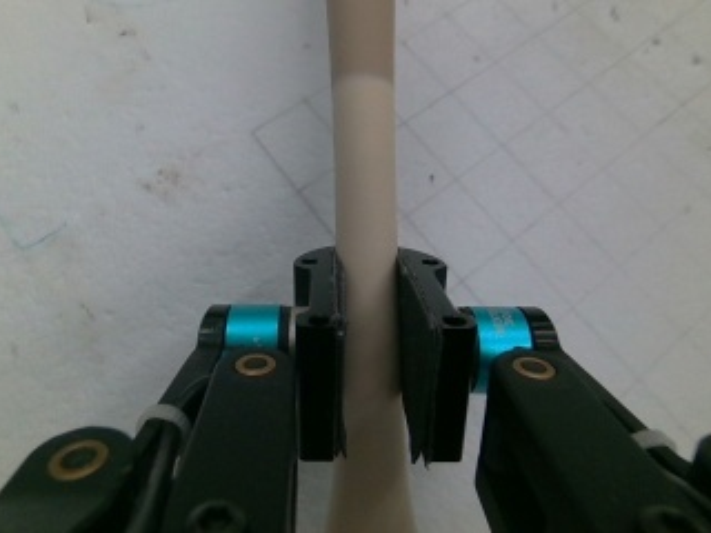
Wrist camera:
What's the distance to the spot at pixel (x=463, y=360) from the camera position (inches)? A rough figure will do. Answer in a sentence.

The distance between the lens and the spot at pixel (x=463, y=360) is 3 in.

camera to the spot at pixel (x=665, y=278) longer than camera to the spot at pixel (x=307, y=278)? (yes/no)

yes

Which is closer: the spot at pixel (x=394, y=491), the spot at pixel (x=527, y=234)? Answer in a sentence.

Of the two, the spot at pixel (x=394, y=491) and the spot at pixel (x=527, y=234), the one nearest the camera is the spot at pixel (x=394, y=491).

Does the spot at pixel (x=241, y=169) lie beyond 10 in of the camera? (yes/no)

no

Tell me the distance between the camera and the spot at pixel (x=589, y=274). Report lengths in inches. A rough figure will do. Answer in a sentence.

In camera coordinates, the spot at pixel (x=589, y=274) has a depth of 5 in.

How far apart are the spot at pixel (x=589, y=274) and the spot at pixel (x=307, y=278) in real space, point to point (inches)? A rough figure will do. Answer in a sentence.

Between the spot at pixel (x=589, y=274) and the spot at pixel (x=307, y=278), the distance is 3 in.

Next, the distance between the spot at pixel (x=463, y=360) and the spot at pixel (x=665, y=278). Report lengths in inches. A rough figure will do. Answer in a sentence.

distance from the spot at pixel (x=463, y=360) to the spot at pixel (x=665, y=278) is roughly 4 in

